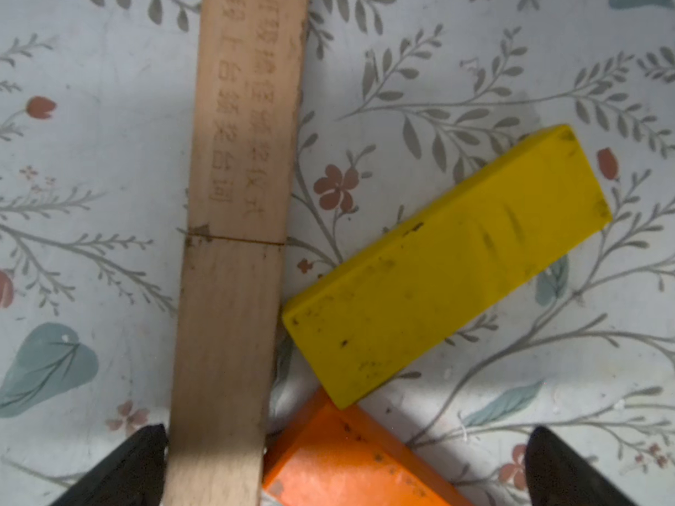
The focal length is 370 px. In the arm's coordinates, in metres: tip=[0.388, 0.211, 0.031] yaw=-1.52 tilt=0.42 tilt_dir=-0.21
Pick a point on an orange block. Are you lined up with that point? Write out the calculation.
Orange block: at (380, 496)
Going straight down, the gripper lands at: (348, 433)
Gap right in the image ≈ 0.009 m
Gap up in the image ≈ -0.018 m
Image right, in the arm's axes = (cos(yaw), sin(yaw)) = (cos(-1.52), sin(-1.52)) = (0.051, -0.999)
Image up, in the arm's axes = (-sin(yaw), cos(yaw)) = (0.999, 0.051)
Move = gap right × image right + gap up × image up = 0.009 × (0.051, -0.999) + (-0.018) × (0.999, 0.051) = (-0.018, -0.010) m
Goal = tip + move = (0.388, 0.211) + (-0.018, -0.010) = (0.370, 0.201) m
Distance to move = √((-0.018)² + (-0.010)²) = 0.021 m
Lined up (within 0.02 m)? 0.021 ≥ 0.02, so no
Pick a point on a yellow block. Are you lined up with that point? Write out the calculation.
Yellow block: at (449, 262)
Going straight down, the gripper lands at: (348, 433)
Gap right in the image ≈ 0.026 m
Gap up in the image ≈ 0.044 m
Image right, in the arm's axes = (cos(yaw), sin(yaw)) = (cos(-1.52), sin(-1.52)) = (0.051, -0.999)
Image up, in the arm's axes = (-sin(yaw), cos(yaw)) = (0.999, 0.051)
Move = gap right × image right + gap up × image up = 0.026 × (0.051, -0.999) + 0.044 × (0.999, 0.051) = (0.045, -0.024) m
Goal = tip + move = (0.388, 0.211) + (0.045, -0.024) = (0.433, 0.187) m
Distance to move = √(0.045² + (-0.024)²) = 0.051 m
Lined up (within 0.02 m)? 0.051 ≥ 0.02, so no
